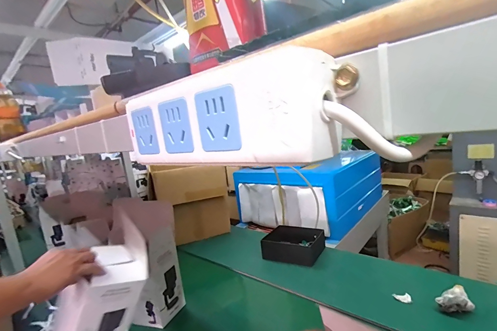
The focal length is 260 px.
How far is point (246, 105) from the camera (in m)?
0.150
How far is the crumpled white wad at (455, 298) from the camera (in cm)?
73.0
